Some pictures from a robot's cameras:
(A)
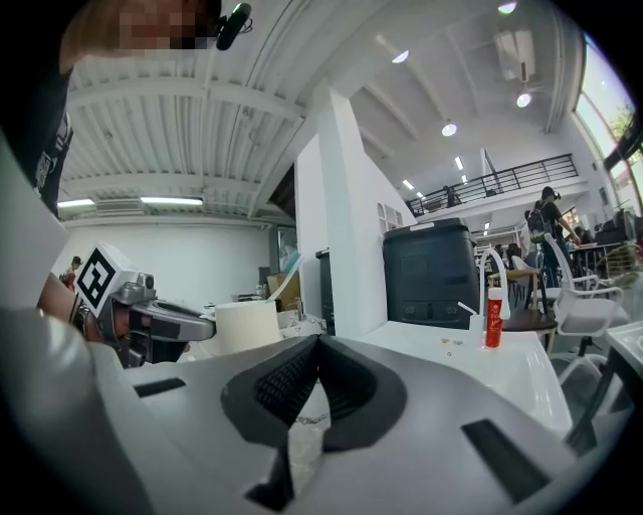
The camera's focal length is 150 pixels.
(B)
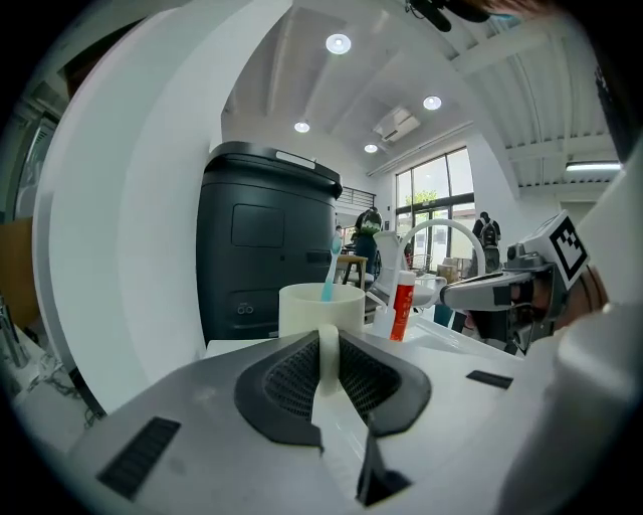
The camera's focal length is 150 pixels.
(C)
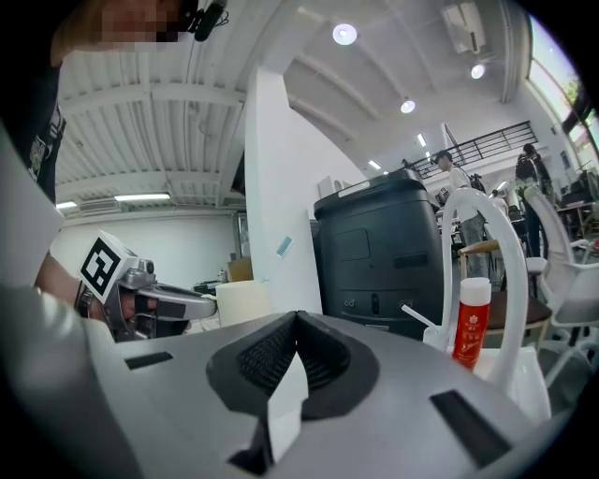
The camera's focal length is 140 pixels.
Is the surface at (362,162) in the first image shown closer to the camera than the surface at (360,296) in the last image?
No.

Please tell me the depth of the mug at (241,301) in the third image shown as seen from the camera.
~6.7 inches.

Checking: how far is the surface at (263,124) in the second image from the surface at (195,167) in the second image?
~235.1 inches.

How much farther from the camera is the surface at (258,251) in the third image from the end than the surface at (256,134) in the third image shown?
130.2 inches.

